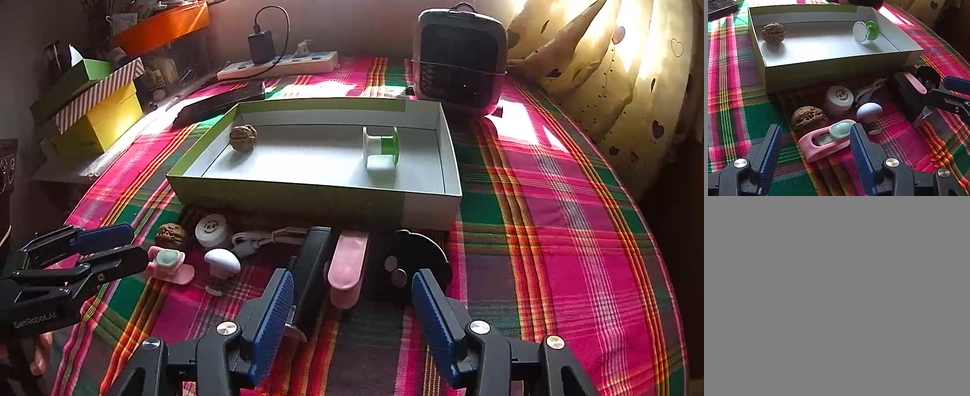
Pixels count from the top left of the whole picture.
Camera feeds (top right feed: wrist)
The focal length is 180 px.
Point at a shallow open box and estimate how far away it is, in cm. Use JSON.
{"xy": [836, 65], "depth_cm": 18.7}
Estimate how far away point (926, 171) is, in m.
0.14
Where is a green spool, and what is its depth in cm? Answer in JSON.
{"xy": [864, 32], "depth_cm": 26.8}
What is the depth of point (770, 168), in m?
0.08
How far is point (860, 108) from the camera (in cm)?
16.7
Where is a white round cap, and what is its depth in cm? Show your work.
Location: (839, 97)
Edges: (834, 115), (843, 85)
Span in the image = √((843 − 834)² + (115 − 85)²) = 31 px
True span ≈ 3.1 cm
Depth = focal length × true span ÷ span in the image = 180 × 3.1 ÷ 31 = 18.0 cm
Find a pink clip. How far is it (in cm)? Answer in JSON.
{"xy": [823, 139], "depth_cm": 13.7}
